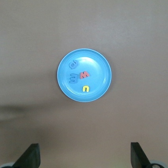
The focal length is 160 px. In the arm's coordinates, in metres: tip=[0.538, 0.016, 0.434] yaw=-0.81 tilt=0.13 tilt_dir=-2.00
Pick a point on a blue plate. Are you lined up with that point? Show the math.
Blue plate: at (97, 68)
Spot straight below the gripper: (86, 78)
Offset right in the picture ≈ 0.043 m
Offset up in the picture ≈ 0.035 m
Picture right, in the arm's axes = (cos(yaw), sin(yaw)) = (cos(-0.81), sin(-0.81)) = (0.689, -0.724)
Picture up, in the arm's axes = (-sin(yaw), cos(yaw)) = (0.724, 0.689)
Move = offset right × picture right + offset up × picture up = 0.043 × (0.689, -0.724) + 0.035 × (0.724, 0.689) = (0.055, -0.007) m
Goal = tip + move = (0.538, 0.016) + (0.055, -0.007) = (0.593, 0.009) m
Length of the move = √(0.055² + (-0.007)²) = 0.055 m
Lined up (within 0.02 m)? 0.055 ≥ 0.02, so no
